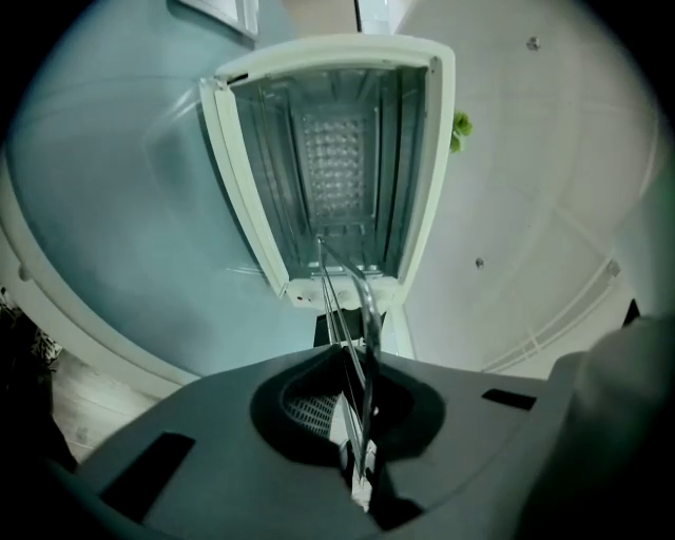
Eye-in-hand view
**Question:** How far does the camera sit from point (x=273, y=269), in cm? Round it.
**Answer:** Approximately 26 cm

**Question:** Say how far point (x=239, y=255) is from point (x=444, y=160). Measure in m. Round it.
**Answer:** Approximately 0.30 m

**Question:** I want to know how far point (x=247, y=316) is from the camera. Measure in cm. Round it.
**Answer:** Approximately 22 cm

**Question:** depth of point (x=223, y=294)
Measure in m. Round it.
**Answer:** Approximately 0.18 m

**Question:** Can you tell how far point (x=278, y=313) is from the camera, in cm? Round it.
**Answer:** Approximately 34 cm

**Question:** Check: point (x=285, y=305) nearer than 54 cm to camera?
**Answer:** Yes

